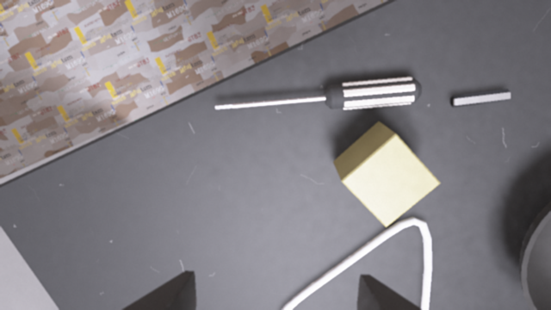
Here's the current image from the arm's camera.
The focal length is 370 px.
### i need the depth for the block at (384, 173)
~19.1 cm

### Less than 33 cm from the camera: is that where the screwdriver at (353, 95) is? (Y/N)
Y

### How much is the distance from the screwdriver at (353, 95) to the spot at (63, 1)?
~117.6 cm

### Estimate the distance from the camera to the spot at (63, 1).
~108.5 cm

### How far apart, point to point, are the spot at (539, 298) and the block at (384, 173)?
~13.7 cm

